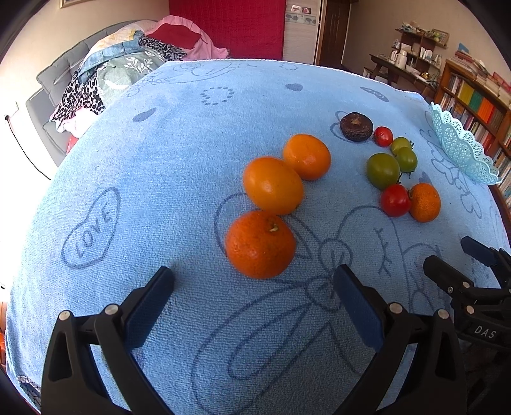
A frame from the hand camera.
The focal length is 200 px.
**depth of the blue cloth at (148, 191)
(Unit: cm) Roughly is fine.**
14 centimetres.

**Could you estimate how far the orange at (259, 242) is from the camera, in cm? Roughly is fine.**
I'd say 10 centimetres.

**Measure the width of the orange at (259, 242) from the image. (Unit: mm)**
I'd say 38 millimetres.

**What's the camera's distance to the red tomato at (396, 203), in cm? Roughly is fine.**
The red tomato at (396, 203) sits about 13 centimetres away.

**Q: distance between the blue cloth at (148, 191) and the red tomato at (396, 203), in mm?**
Around 207 millimetres.

